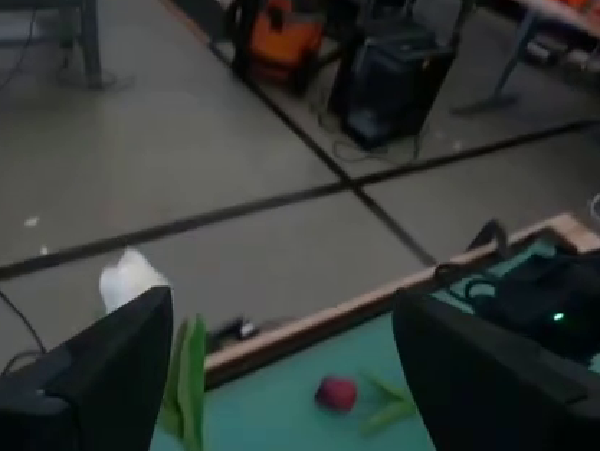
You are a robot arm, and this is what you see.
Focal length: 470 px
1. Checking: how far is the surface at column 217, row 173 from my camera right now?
91.9 in
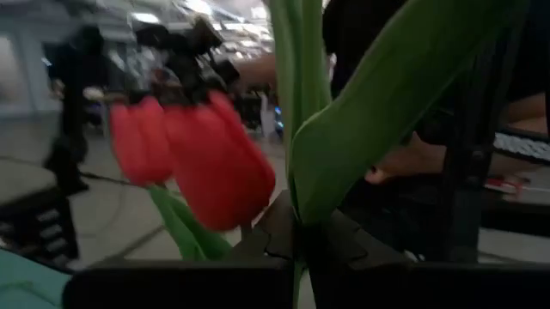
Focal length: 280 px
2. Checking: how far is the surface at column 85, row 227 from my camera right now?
88.1 in
